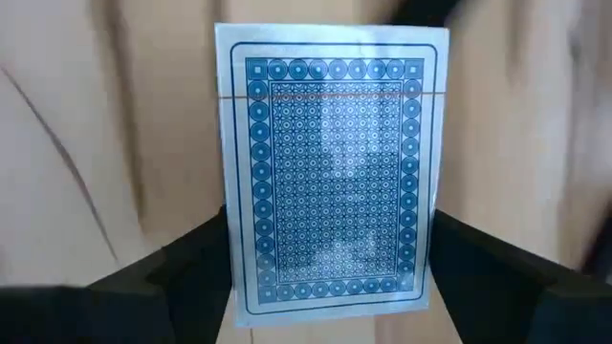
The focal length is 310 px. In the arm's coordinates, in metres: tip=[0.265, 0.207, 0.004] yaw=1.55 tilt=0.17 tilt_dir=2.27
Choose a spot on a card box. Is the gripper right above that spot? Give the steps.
Card box: at (333, 172)
Where the gripper would land: (334, 225)
Offset right in the image: about -0.004 m
Offset up in the image: about 0.023 m
Image right, in the arm's axes = (cos(yaw), sin(yaw)) = (cos(1.55), sin(1.55)) = (0.021, 1.000)
Image up, in the arm's axes = (-sin(yaw), cos(yaw)) = (-1.000, 0.021)
Move = offset right * image right + offset up * image up = -0.004 * (0.021, 1.000) + 0.023 * (-1.000, 0.021) = (-0.023, -0.004) m
New position = tip + move = (0.265, 0.207) + (-0.023, -0.004) = (0.242, 0.203) m
Distance to move = sqrt((-0.023)^2 + (-0.004)^2) = 0.023 m
Lined up (within 0.02 m)? 0.023 >= 0.02, so no
